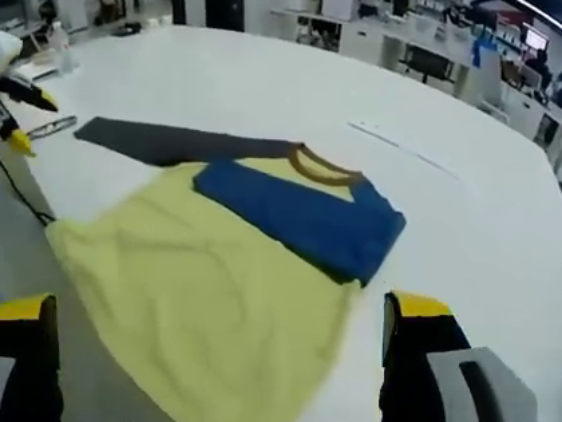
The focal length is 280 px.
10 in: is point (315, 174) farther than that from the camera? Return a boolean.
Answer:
true
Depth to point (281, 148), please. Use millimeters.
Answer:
It's 506 mm away.
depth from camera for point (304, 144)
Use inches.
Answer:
About 20.4 in.
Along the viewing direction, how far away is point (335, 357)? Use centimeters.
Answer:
The camera is 26.3 cm from point (335, 357).
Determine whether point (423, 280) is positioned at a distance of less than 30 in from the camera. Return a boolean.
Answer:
true
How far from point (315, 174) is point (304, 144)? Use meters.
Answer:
0.085 m
